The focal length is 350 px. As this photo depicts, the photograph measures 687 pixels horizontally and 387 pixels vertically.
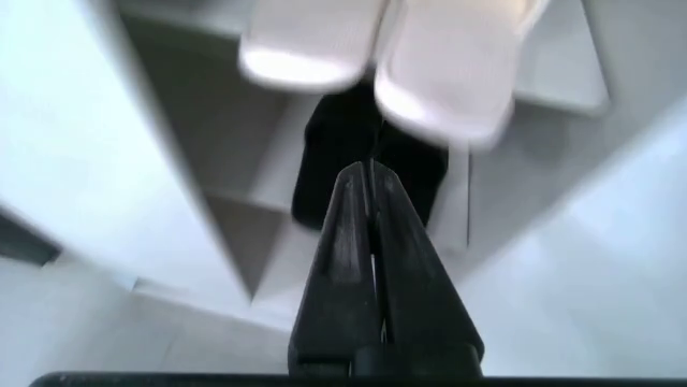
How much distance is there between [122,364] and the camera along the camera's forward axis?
63.0 cm

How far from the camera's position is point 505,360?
657mm

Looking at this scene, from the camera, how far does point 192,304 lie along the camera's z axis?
68.7cm

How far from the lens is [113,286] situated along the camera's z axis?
70.4 centimetres

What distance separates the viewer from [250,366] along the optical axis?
2.129 ft

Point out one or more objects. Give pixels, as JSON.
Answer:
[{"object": "black slippers", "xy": [344, 140]}]

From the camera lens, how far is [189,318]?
0.676m
